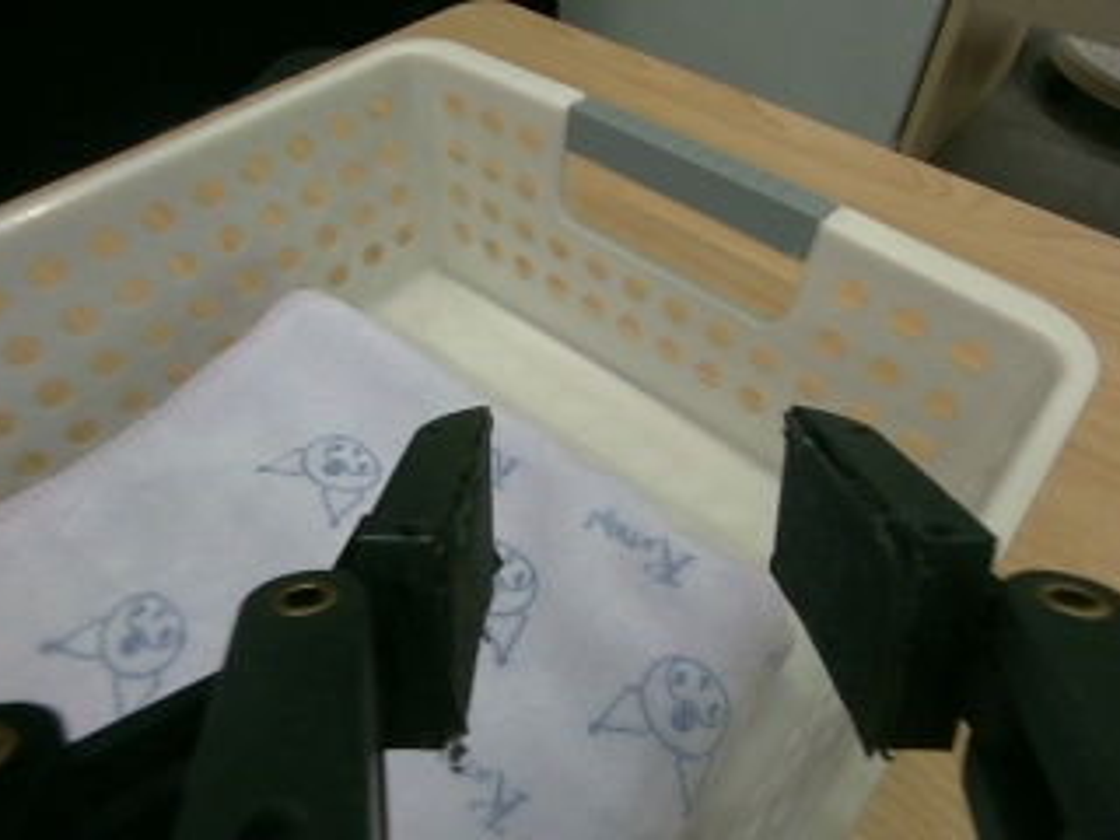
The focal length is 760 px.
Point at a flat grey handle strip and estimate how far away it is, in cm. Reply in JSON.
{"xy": [701, 173], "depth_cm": 19.3}
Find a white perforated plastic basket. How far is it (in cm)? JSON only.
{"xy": [953, 330], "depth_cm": 16.9}
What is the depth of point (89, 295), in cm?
19.5
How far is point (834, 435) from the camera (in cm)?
9.3
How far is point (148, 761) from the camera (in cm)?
6.3
